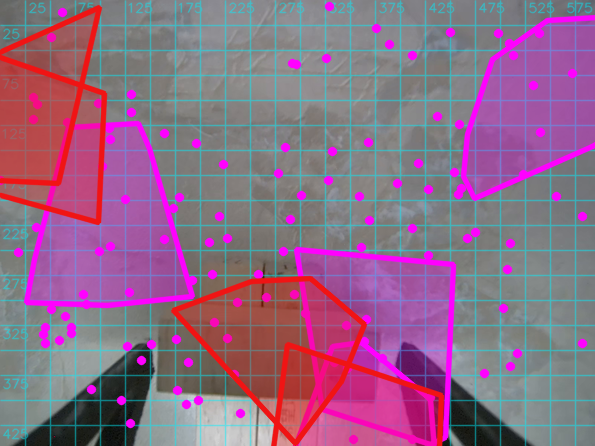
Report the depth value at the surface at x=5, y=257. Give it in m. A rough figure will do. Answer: 0.10
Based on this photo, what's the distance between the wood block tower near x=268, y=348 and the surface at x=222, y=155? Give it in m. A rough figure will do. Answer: 0.07
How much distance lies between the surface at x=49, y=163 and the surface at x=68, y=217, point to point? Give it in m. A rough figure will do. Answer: 0.02
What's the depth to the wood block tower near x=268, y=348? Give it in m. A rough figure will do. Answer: 0.09
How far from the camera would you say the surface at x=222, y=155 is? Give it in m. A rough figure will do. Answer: 0.11
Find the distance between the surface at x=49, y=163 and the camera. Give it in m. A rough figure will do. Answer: 0.10
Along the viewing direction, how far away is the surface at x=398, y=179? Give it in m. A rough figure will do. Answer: 0.12
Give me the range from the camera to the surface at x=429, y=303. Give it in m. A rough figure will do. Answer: 0.12
